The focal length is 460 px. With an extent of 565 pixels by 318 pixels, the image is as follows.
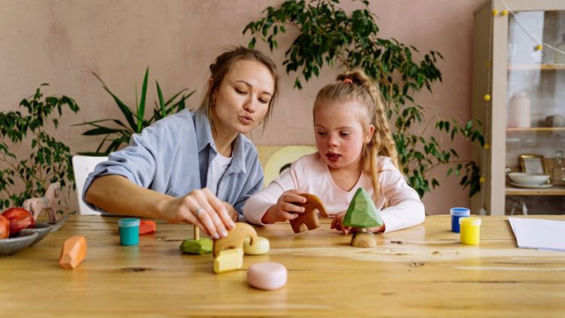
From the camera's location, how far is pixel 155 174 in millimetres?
1703

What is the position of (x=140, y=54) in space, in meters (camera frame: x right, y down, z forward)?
(-1.08, -0.79, 3.50)

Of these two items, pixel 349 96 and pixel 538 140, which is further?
pixel 538 140

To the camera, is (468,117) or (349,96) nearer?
(349,96)

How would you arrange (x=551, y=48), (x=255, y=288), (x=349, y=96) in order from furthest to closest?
(x=551, y=48) > (x=349, y=96) > (x=255, y=288)

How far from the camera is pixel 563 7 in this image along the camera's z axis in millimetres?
2857

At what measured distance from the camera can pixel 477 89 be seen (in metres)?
3.24

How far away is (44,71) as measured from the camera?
3.54 metres

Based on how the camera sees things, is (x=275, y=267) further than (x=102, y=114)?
No

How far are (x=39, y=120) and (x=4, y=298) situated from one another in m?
2.62

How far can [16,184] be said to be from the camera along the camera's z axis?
3643mm

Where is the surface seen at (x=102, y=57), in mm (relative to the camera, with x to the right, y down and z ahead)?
(-1368, -768, 3510)

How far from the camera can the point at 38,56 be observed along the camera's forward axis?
3529mm

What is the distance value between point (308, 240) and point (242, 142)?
0.84 meters

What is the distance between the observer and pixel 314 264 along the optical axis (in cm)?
104

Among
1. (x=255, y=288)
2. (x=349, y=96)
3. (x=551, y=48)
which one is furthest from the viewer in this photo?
(x=551, y=48)

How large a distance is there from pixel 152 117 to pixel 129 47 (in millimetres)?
622

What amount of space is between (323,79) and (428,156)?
957 millimetres

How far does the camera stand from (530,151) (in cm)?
304

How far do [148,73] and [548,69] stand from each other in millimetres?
2749

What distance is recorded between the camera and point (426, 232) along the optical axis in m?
1.37

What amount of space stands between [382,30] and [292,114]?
2.96 feet

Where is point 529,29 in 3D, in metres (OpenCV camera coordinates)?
(1.57, -0.82, 2.95)
